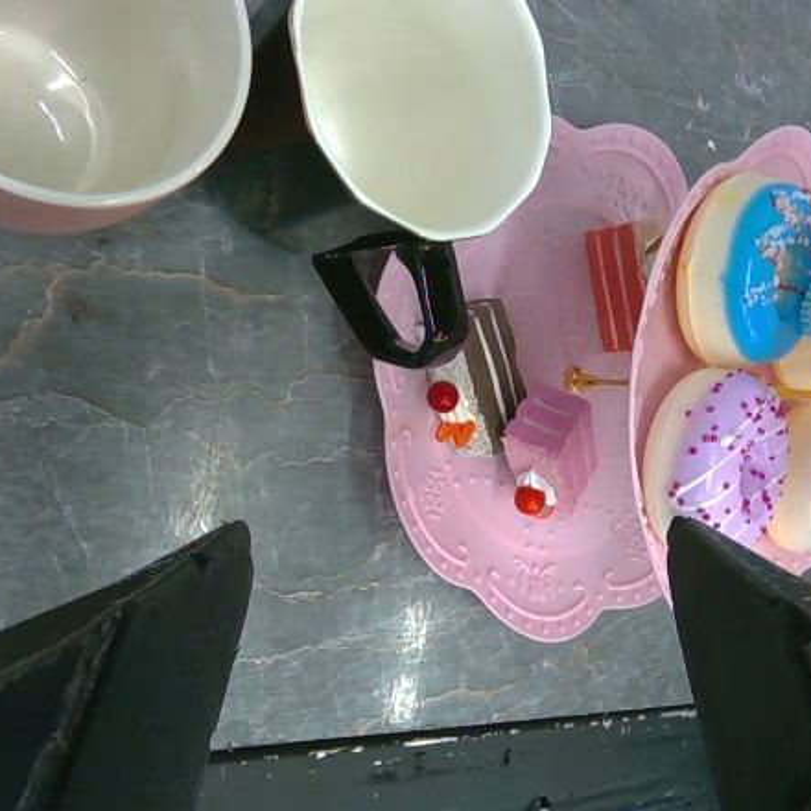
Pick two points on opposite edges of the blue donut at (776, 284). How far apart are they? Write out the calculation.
Real size ≈ 5.9 cm
Edge pixels: (772, 185), (778, 358)
Apparent size = √((778 − 772)² + (358 − 185)²) = 173 px
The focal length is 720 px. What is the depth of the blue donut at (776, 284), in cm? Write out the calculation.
Distance from the camera = focal length × real size ÷ apparent size = 720 × 5.9 ÷ 173 = 24.6 cm
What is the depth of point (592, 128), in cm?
35.4
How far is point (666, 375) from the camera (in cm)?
25.2
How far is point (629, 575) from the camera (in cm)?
40.9
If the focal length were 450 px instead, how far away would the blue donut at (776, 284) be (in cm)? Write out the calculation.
Distance from the camera = focal length × real size ÷ apparent size = 450 × 5.9 ÷ 173 = 15.3 cm
